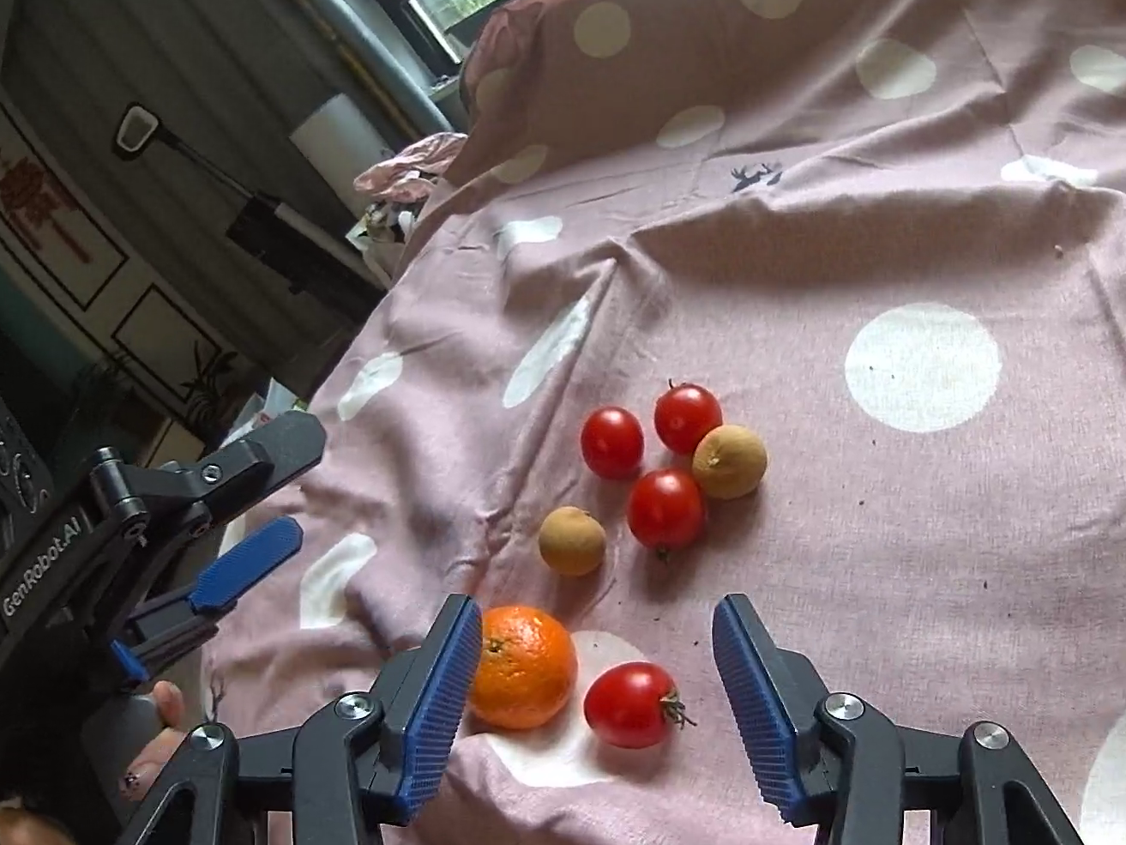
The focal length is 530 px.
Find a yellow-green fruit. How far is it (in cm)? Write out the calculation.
Location: (568, 537)
Endpoints: (538, 533), (605, 550)
Apparent span = √((605 − 538)² + (550 − 533)²) = 69 px
Physical span ≈ 2.5 cm
Distance from the camera = focal length × physical span ÷ apparent span = 530 × 2.5 ÷ 69 = 19.2 cm
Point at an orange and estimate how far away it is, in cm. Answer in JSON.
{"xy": [525, 676], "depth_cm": 15.2}
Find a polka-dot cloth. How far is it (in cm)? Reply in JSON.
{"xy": [1026, 266], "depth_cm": 16.2}
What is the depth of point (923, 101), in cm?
25.3
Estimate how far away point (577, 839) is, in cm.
11.2
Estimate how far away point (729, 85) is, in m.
0.381
